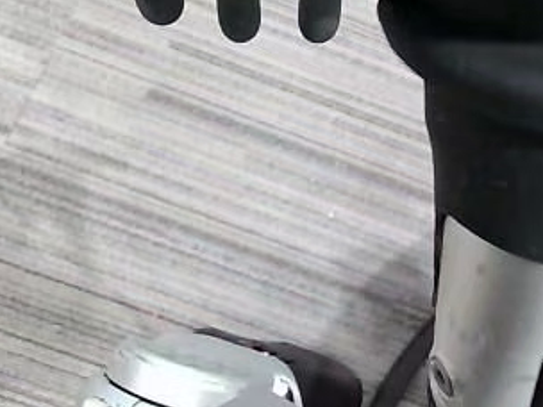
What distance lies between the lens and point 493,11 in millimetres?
54

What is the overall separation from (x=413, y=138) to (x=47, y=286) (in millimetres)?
432

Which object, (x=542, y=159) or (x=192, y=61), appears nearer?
(x=542, y=159)

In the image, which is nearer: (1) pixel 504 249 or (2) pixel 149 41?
(1) pixel 504 249

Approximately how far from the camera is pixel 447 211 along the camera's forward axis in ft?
0.251

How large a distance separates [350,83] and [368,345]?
29.6 centimetres

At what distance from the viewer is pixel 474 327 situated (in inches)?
3.18

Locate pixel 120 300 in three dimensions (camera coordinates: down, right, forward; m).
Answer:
(0.101, -0.157, 0.582)

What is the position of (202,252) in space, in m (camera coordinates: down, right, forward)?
(0.052, -0.074, 0.593)

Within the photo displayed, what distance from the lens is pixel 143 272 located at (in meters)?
0.588

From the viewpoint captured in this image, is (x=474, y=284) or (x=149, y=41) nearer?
(x=474, y=284)

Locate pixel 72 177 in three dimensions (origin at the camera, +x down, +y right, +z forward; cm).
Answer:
(-2.9, -21.6, 59.8)

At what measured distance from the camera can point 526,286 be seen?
0.235 ft

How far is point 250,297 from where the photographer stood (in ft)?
1.927

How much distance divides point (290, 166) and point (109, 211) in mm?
202

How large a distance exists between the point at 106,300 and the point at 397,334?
310 mm

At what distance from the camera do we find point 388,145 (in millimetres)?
617

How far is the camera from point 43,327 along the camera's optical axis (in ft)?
1.889

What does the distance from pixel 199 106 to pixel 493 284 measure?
0.565 m

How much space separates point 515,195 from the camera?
6.6 cm

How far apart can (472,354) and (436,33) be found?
5.0 cm
